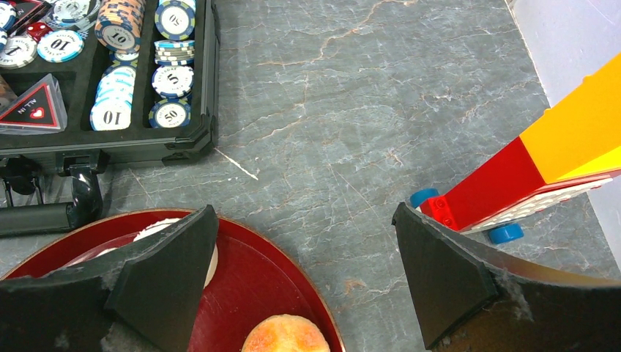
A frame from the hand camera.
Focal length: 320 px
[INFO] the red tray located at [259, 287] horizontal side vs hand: left
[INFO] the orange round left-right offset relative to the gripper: left: 0.6in
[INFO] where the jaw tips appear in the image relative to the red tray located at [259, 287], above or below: above
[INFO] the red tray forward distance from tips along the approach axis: 0.6in
